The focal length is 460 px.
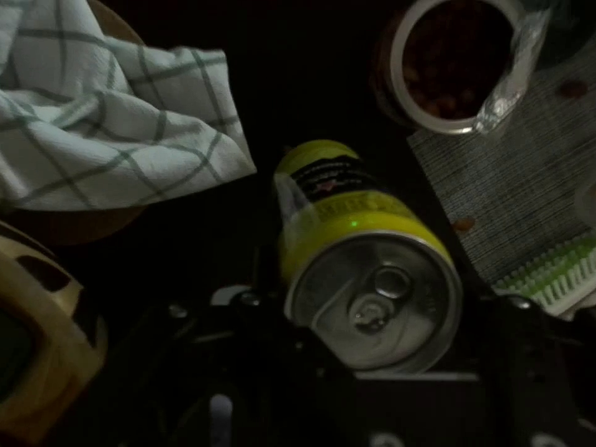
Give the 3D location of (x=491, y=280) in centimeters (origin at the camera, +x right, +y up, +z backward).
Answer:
(15.9, -4.7, -38.7)

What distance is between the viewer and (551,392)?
0.086 metres

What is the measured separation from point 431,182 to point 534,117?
0.089 m

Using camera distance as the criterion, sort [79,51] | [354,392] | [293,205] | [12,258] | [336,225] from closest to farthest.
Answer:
[354,392], [336,225], [293,205], [12,258], [79,51]

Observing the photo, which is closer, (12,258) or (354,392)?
(354,392)

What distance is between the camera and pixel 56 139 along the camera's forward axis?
0.762 ft

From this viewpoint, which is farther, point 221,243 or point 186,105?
point 221,243

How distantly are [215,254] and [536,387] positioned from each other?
296 millimetres

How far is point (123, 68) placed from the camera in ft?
0.950

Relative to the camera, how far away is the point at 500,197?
1.213 ft

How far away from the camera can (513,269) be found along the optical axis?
1.268 ft

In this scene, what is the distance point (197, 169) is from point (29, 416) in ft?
0.868

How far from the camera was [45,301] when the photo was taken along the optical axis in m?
0.200

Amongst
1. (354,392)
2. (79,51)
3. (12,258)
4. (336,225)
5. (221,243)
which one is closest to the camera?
(354,392)

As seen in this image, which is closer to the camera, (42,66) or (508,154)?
(42,66)

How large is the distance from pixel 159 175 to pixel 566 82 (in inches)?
11.89

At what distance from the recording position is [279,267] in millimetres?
146

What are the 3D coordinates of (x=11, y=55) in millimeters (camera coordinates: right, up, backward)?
(-184, 108, -282)

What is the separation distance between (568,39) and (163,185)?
0.989ft

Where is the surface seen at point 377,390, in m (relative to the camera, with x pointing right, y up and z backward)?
(0.015, -0.032, -0.088)

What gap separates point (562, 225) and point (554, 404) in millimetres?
343

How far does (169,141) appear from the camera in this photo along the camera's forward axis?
0.287 m

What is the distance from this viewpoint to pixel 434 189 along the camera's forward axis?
363 millimetres
